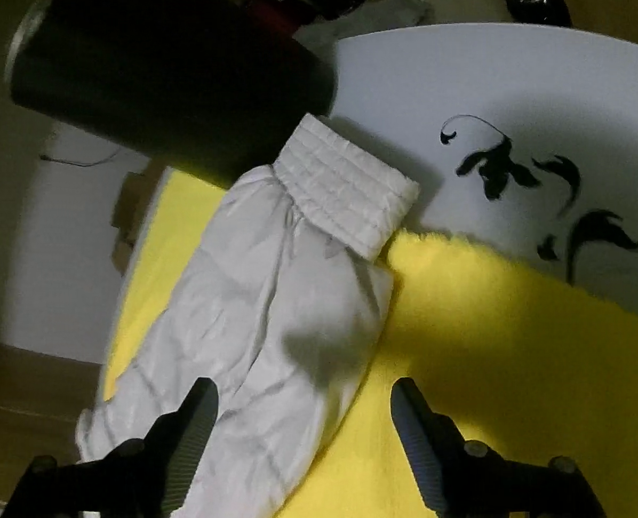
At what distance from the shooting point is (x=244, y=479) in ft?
0.466

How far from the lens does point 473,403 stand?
0.349 feet

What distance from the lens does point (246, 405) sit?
0.162m

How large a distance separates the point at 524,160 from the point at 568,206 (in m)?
0.030

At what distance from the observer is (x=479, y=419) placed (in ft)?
0.335

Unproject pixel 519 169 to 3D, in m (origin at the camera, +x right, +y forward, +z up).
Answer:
(0.087, 0.121, 0.042)

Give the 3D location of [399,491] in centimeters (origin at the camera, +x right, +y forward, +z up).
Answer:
(3.6, 11.1, -9.7)

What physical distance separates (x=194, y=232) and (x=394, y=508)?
296 mm

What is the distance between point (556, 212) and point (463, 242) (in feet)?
0.145

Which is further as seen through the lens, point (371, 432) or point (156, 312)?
point (156, 312)

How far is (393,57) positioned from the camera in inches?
7.79

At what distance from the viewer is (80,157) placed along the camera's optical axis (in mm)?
1294

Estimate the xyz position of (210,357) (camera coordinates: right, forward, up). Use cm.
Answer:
(-7.3, 20.5, -6.5)

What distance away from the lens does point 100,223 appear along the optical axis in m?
1.478

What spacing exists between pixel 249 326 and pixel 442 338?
0.350 ft

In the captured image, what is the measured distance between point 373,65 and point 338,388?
21.5cm

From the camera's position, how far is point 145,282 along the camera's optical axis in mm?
388

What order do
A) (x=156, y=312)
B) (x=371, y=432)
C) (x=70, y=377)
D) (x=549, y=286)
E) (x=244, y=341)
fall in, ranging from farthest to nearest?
(x=70, y=377)
(x=156, y=312)
(x=244, y=341)
(x=371, y=432)
(x=549, y=286)

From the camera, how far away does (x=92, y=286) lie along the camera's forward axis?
1.549 meters

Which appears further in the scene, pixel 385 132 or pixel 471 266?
pixel 385 132

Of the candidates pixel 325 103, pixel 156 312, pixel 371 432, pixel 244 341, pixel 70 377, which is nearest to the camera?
pixel 371 432

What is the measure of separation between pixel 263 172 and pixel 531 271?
17.5 cm

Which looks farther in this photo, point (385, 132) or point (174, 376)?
point (174, 376)
